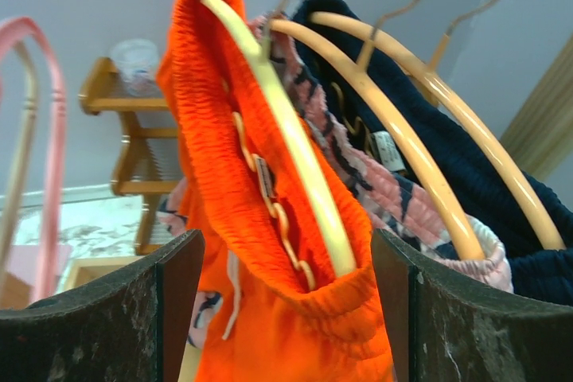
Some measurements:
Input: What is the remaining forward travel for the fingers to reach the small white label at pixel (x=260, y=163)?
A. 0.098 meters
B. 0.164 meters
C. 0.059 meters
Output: A.
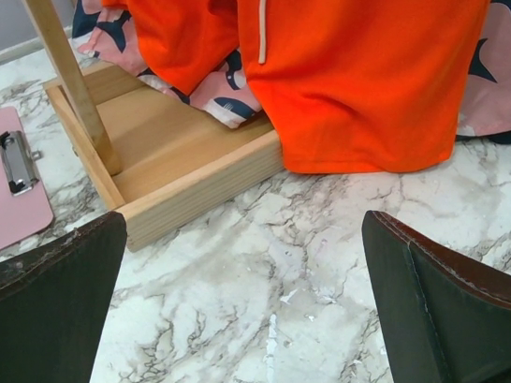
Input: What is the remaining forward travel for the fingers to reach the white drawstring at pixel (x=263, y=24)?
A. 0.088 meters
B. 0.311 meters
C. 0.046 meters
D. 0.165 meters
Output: B.
